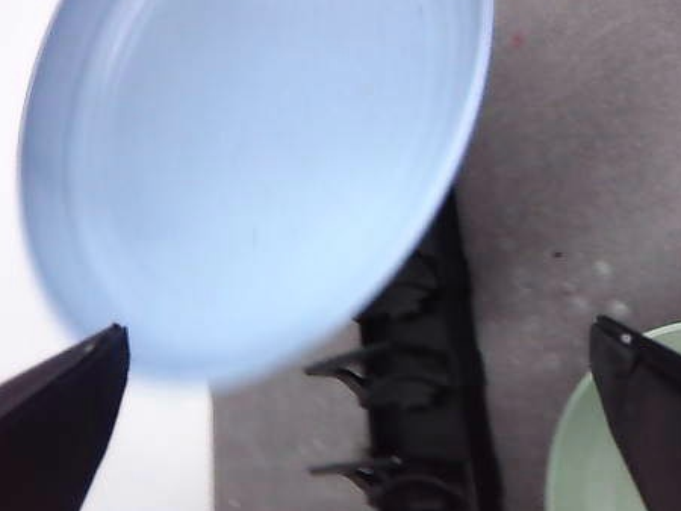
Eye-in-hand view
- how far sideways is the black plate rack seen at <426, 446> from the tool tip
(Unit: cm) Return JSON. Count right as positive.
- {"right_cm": 4.4}
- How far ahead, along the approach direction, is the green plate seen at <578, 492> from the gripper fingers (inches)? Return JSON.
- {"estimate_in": 7.1}
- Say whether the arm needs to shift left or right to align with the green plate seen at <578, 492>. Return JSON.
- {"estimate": "right"}
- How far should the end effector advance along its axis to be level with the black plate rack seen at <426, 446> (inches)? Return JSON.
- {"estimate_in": 10.6}
